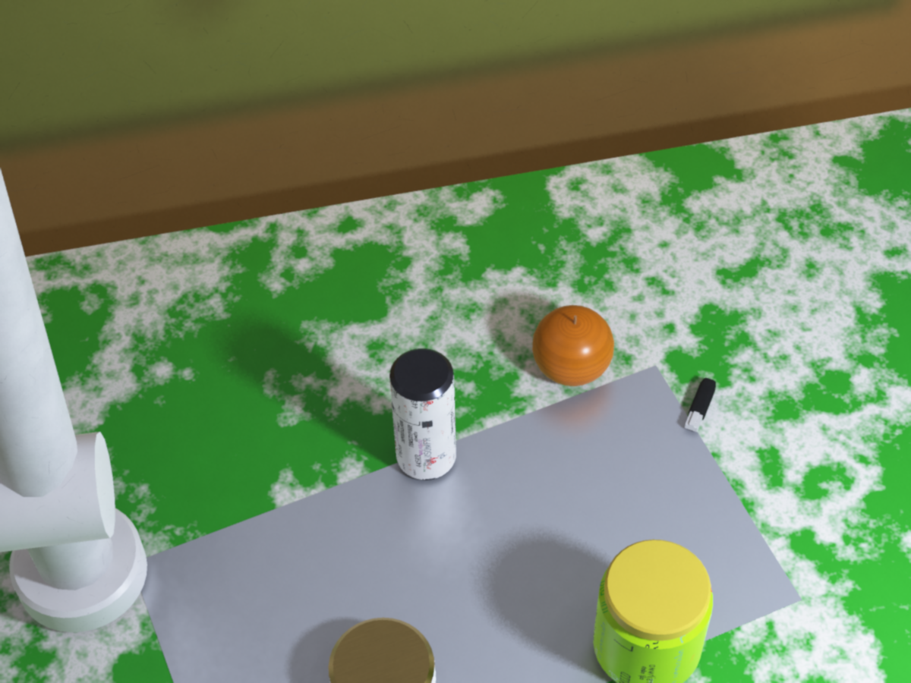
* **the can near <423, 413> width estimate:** 0.05 m.
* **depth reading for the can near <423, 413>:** 1.33 m.
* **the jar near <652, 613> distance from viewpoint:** 1.23 m.
